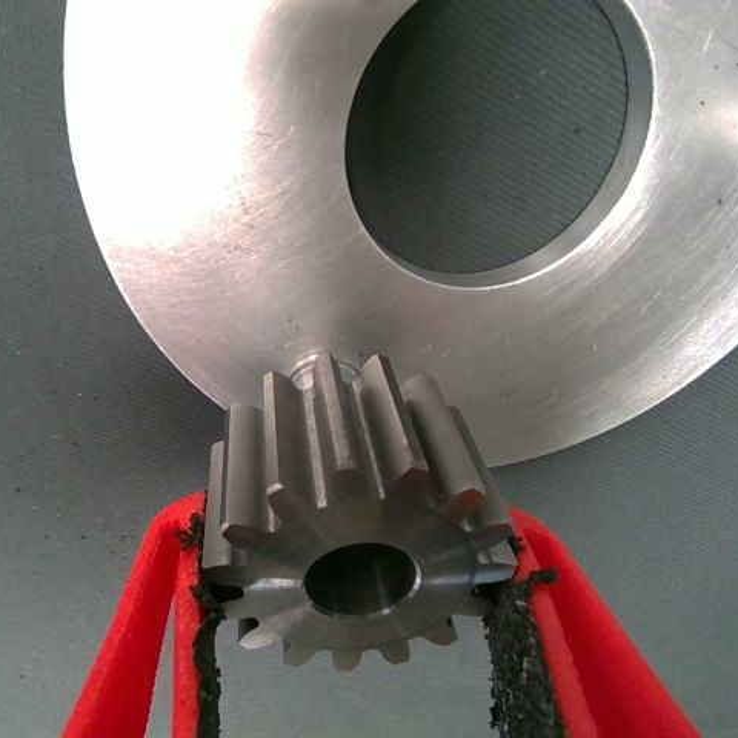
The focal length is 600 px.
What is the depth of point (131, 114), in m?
0.09
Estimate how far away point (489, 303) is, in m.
0.11
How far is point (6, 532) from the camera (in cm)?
14.1
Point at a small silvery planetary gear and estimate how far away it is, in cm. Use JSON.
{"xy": [359, 521], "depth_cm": 7.3}
